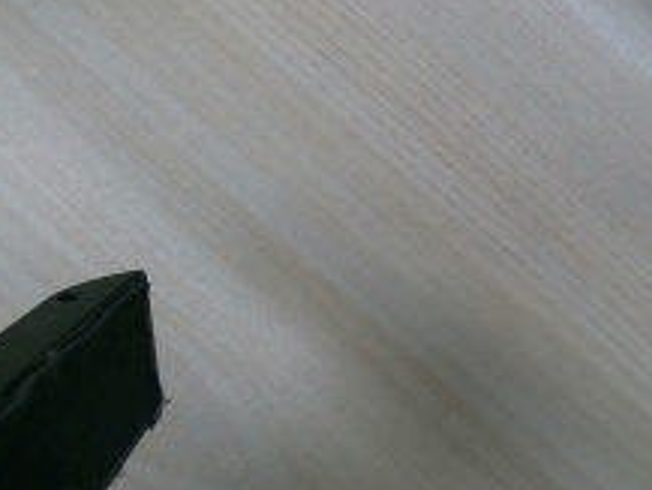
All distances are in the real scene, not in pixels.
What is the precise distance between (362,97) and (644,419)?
0.318 ft

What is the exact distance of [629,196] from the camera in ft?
0.458

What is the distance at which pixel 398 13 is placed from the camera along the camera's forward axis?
0.143 meters

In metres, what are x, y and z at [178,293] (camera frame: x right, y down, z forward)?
(-0.032, 0.011, 0.151)

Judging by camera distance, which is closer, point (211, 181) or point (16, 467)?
point (16, 467)

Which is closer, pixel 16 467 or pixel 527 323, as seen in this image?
pixel 16 467

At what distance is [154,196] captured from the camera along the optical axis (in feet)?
0.494

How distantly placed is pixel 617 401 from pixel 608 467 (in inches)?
0.61

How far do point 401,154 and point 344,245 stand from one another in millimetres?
24

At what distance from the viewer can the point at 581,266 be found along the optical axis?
0.463 ft

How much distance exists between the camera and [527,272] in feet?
0.467

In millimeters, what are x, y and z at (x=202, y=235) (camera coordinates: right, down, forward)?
(-27, -2, 150)

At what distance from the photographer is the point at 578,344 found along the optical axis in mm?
142

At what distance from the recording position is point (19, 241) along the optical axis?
15.4cm

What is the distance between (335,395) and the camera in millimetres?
148

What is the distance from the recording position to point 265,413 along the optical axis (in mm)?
150

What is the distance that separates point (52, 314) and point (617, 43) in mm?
124

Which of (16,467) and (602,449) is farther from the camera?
(602,449)

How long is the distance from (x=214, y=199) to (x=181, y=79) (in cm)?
2.7

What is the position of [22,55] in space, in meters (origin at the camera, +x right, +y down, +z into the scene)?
(-0.066, -0.041, 0.152)

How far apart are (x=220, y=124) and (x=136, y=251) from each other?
0.111ft
